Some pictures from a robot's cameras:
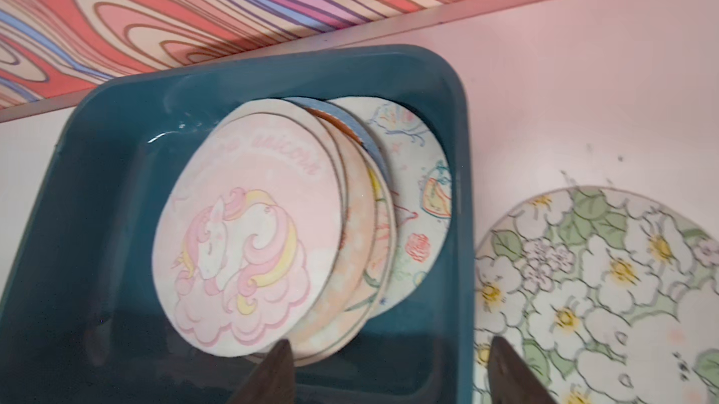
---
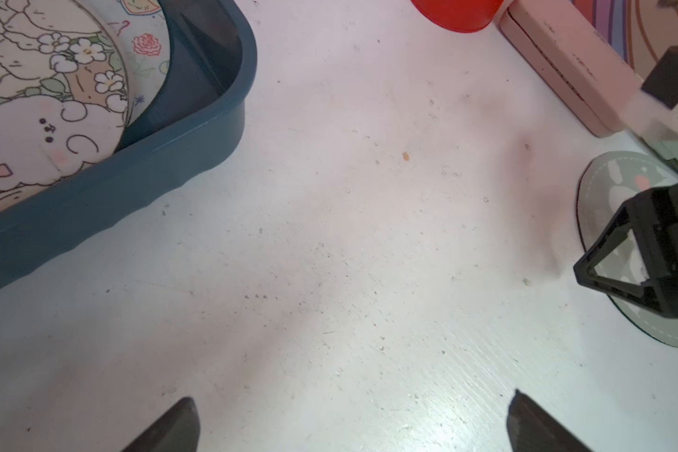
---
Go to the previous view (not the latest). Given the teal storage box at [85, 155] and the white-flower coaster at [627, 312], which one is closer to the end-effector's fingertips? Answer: the white-flower coaster
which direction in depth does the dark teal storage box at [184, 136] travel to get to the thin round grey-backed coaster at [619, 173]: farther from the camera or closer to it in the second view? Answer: farther
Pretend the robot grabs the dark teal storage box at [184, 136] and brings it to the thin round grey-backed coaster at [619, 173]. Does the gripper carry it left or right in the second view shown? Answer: right
